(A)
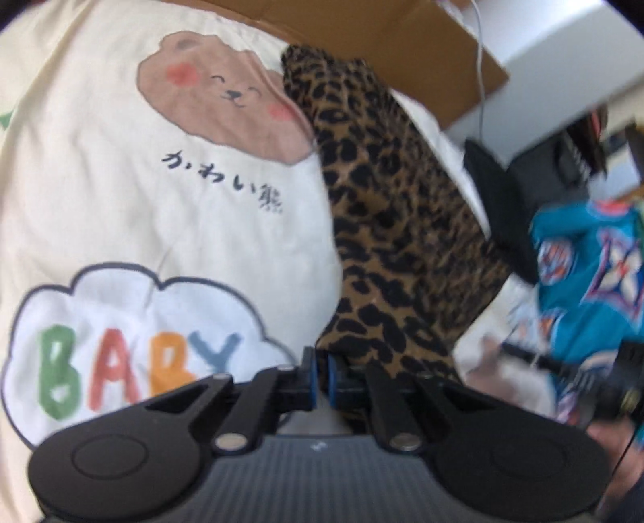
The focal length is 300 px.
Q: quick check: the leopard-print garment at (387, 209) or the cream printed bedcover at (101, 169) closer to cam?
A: The cream printed bedcover
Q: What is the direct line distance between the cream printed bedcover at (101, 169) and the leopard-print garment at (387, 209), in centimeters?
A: 22.1 cm
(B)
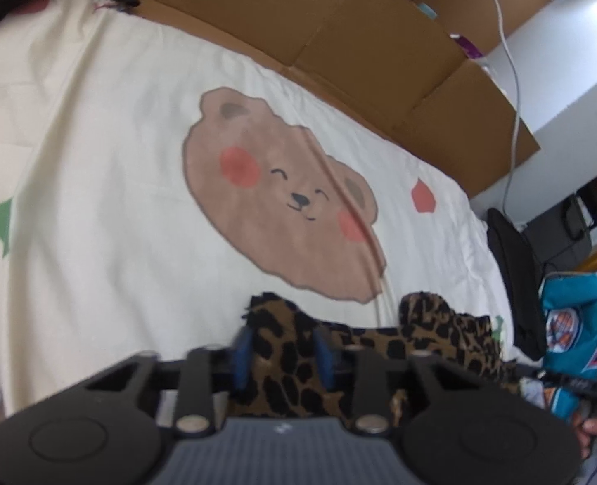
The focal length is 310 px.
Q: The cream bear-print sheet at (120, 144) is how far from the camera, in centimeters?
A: 16.9 cm
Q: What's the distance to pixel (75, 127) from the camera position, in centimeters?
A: 15.2 cm
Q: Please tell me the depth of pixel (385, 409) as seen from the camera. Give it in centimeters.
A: 6.2 cm
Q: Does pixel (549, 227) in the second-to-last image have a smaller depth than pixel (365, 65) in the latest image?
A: No
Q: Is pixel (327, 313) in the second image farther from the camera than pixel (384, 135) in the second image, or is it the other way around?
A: Pixel (384, 135) in the second image
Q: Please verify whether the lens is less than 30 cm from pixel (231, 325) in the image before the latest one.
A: Yes
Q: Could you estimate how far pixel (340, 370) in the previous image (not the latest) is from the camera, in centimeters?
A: 10.7 cm
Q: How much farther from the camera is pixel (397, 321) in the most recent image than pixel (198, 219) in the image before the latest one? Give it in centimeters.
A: 6.4 cm
